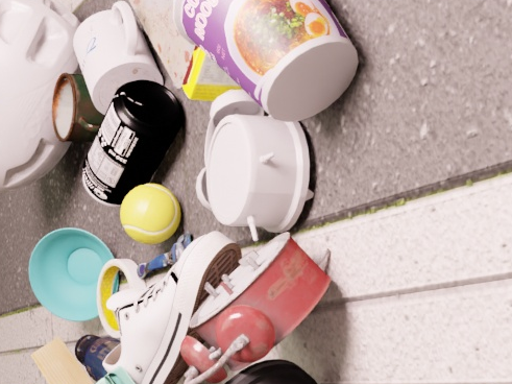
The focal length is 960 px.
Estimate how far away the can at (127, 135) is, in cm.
107.0
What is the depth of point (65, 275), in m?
1.210
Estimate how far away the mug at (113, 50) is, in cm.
109.7
